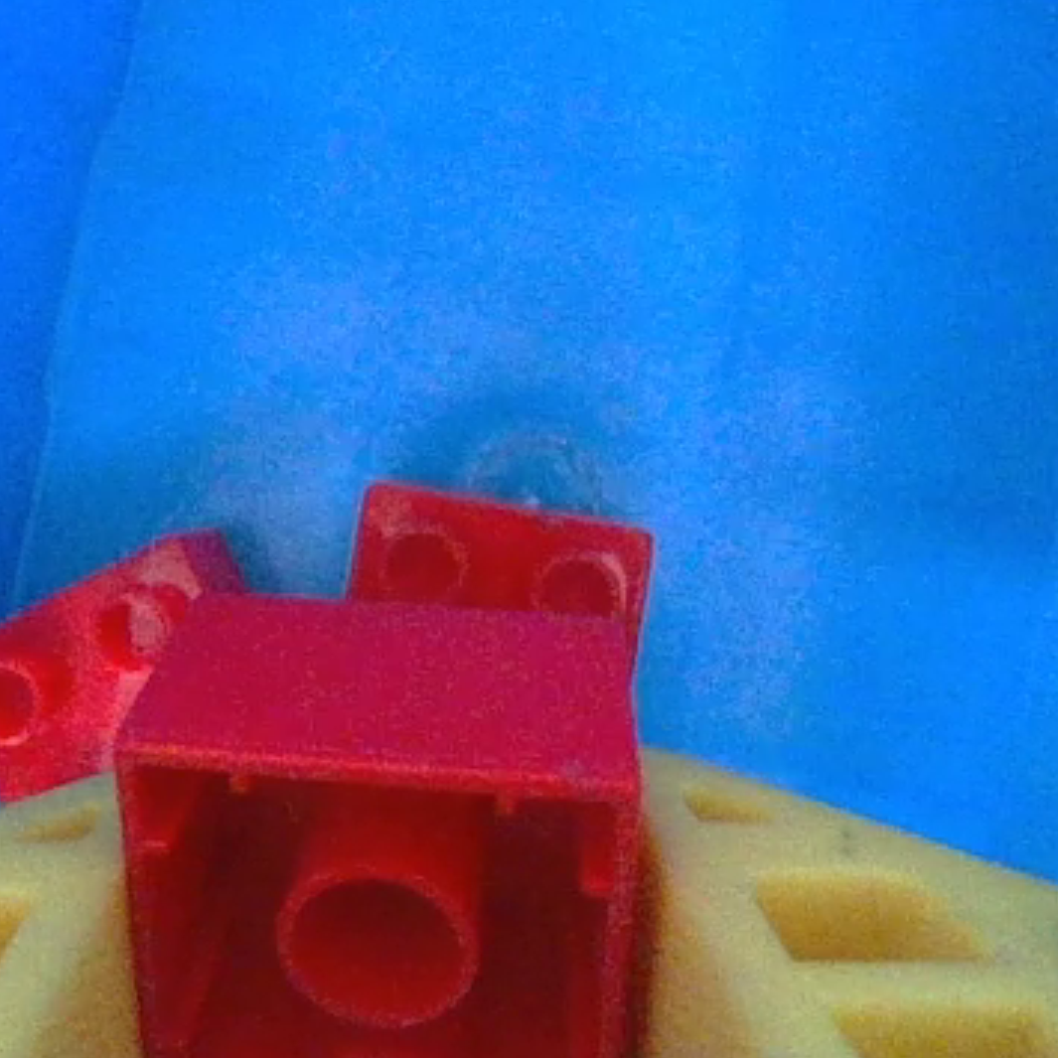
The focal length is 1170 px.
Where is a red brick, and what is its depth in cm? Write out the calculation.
Position in the image: (382, 803)
Edge pixels: (123, 841), (642, 841)
Apparent span = 642 - 123 = 519 px
Real span ~ 3.1 cm
Distance from the camera = focal length * real span / apparent span = 1170 * 3.1 / 519 = 7.0 cm
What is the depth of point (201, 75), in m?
0.151
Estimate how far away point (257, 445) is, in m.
0.147
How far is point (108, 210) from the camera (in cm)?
15.0
